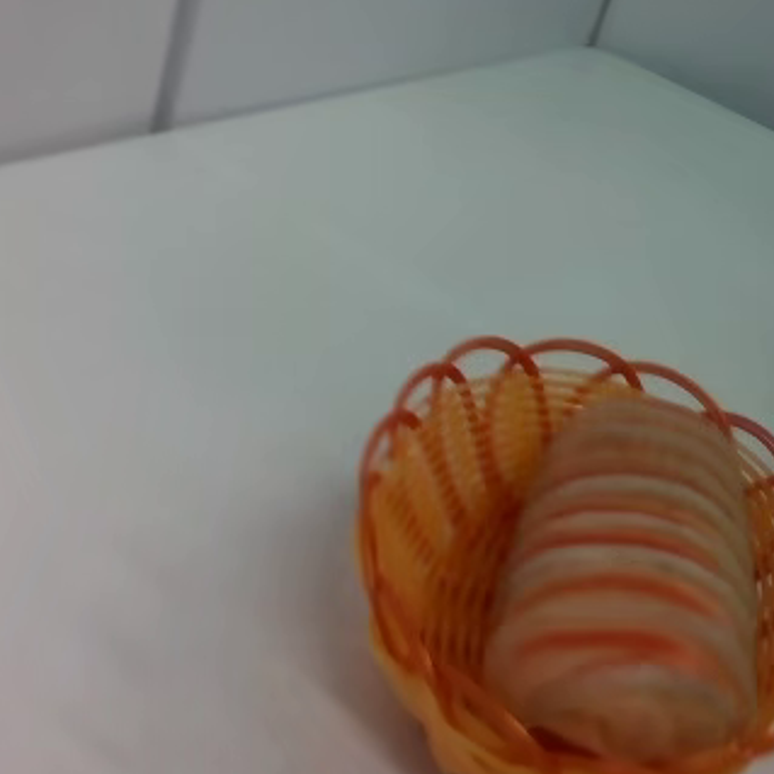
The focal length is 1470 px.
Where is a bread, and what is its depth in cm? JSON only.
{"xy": [624, 571], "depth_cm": 34.7}
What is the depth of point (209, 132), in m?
0.640
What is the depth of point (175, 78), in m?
0.615
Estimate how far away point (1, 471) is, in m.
0.399
